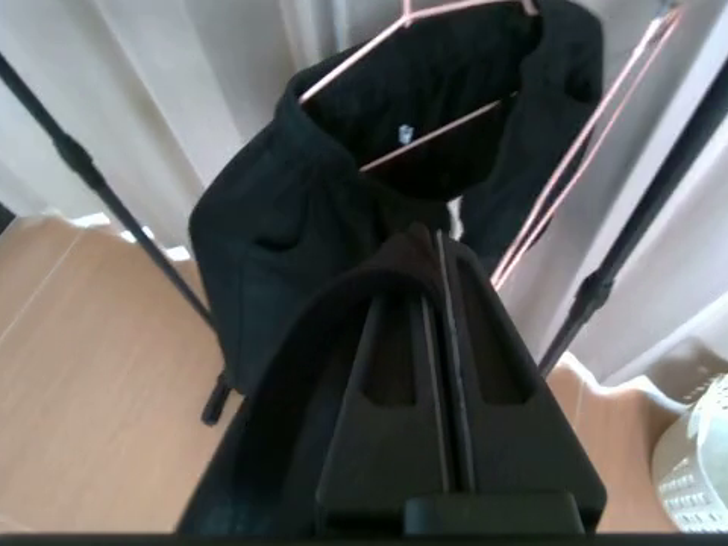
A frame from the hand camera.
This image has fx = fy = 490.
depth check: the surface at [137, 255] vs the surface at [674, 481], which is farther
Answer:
The surface at [137, 255].
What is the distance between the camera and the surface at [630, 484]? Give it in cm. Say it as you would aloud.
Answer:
One hundred eighteen centimetres.
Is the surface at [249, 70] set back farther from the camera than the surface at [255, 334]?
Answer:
Yes.
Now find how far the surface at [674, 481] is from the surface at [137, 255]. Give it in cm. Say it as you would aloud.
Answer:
One hundred sixty-six centimetres.
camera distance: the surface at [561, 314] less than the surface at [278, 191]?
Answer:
No.
